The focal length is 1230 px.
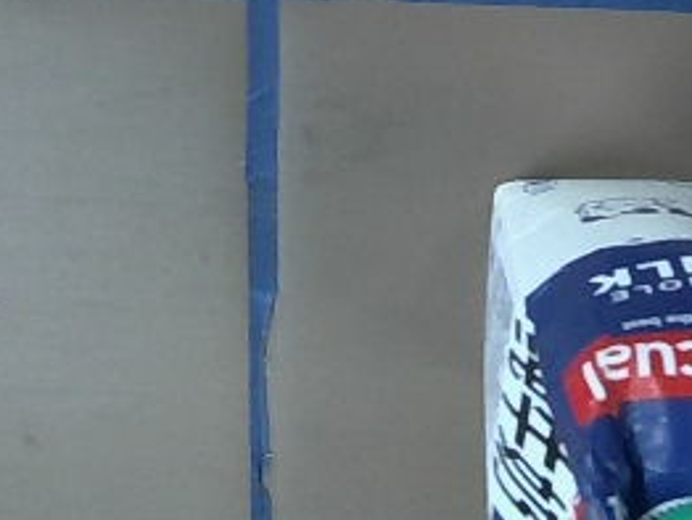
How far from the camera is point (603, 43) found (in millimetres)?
371

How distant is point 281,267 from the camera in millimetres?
408

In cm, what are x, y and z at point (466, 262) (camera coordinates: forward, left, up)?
(40.0, -3.9, -0.1)

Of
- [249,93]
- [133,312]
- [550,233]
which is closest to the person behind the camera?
[550,233]

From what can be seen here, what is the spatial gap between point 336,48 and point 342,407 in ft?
0.405

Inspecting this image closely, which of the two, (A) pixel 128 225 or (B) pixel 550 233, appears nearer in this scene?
(B) pixel 550 233

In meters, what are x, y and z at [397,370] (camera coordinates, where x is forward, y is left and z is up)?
(0.416, -0.018, -0.038)

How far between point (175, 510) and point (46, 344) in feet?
0.246

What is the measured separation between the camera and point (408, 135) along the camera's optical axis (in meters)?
0.388

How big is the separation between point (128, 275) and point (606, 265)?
192 mm

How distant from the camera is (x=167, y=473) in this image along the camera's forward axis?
43.9 centimetres

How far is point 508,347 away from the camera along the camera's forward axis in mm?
306

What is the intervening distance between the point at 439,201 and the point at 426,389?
67mm

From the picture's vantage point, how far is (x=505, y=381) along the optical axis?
30.5 centimetres

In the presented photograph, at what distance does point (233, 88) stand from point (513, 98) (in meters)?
0.088

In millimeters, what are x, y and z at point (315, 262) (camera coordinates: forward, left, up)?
(406, 10, -1)

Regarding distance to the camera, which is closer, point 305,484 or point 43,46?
point 43,46

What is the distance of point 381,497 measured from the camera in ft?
1.422

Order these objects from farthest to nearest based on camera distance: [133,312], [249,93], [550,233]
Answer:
1. [133,312]
2. [249,93]
3. [550,233]

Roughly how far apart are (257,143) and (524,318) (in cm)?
13.6

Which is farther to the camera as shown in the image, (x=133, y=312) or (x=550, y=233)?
(x=133, y=312)

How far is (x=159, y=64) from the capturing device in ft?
1.279

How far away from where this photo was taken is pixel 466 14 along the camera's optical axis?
373mm
